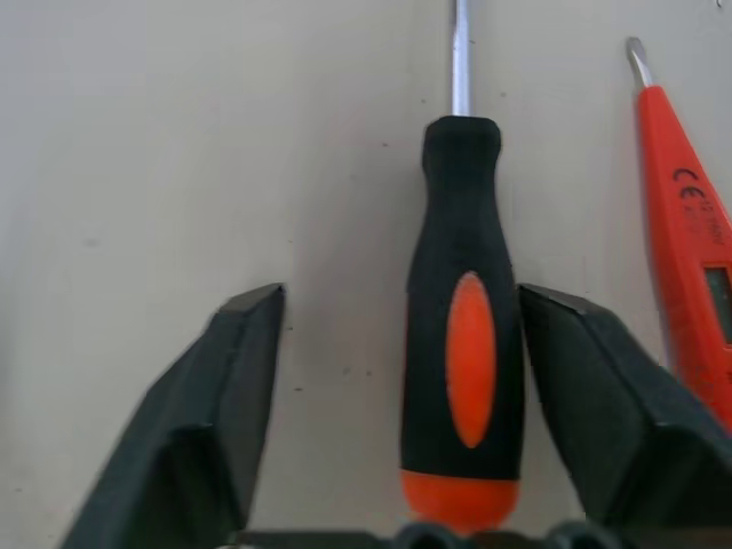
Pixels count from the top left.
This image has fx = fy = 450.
[request] depth from camera for the screwdriver at 463,344
(in mm) Format: JSON
[reply] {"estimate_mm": 85}
[request] depth from camera for the spot at 698,405
(in mm) Format: JSON
[reply] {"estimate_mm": 59}
[request] depth from camera for the spot at 530,66
(in mm) Format: JSON
[reply] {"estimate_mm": 124}
[request] depth from camera for the spot at 595,170
(in mm) Format: JSON
[reply] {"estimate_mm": 116}
